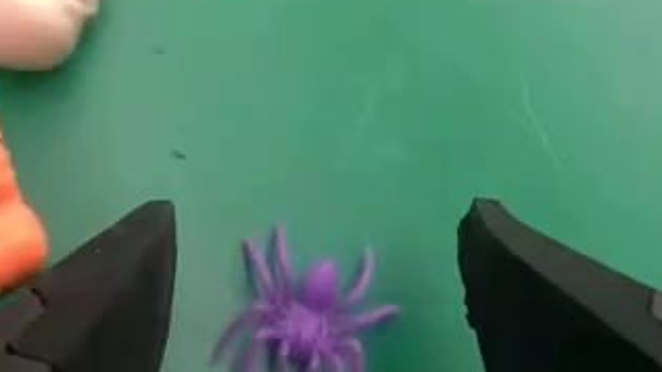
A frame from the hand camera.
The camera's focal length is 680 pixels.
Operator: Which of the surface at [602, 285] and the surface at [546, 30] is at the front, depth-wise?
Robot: surface at [602, 285]
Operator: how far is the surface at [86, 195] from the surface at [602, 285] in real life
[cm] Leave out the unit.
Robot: 7.9
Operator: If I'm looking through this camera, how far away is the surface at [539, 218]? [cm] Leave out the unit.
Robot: 13.8
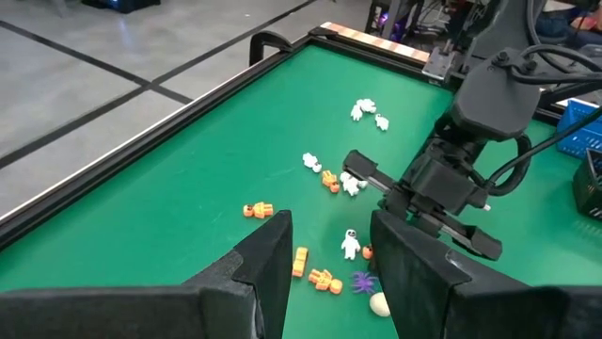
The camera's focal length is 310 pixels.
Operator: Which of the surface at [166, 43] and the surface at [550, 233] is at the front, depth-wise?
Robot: surface at [550, 233]
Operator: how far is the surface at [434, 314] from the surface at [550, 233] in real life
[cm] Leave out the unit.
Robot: 47.1
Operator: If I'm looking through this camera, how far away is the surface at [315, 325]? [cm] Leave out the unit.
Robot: 29.5
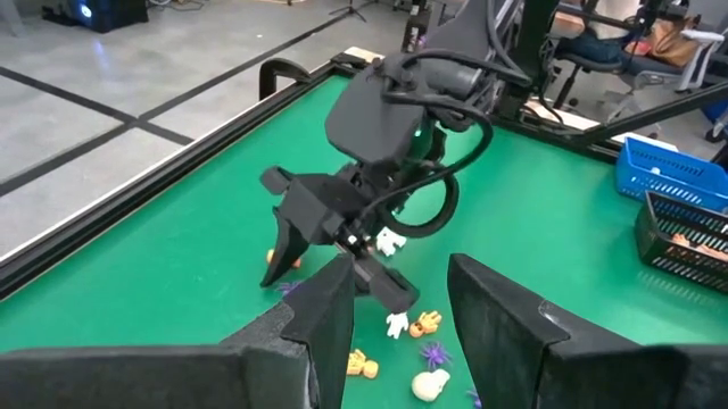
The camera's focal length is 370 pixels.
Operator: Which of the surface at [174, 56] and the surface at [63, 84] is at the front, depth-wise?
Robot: surface at [63, 84]
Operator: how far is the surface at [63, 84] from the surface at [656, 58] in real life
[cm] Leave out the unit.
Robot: 350.9
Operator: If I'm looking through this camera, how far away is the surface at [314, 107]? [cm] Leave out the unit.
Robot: 65.2
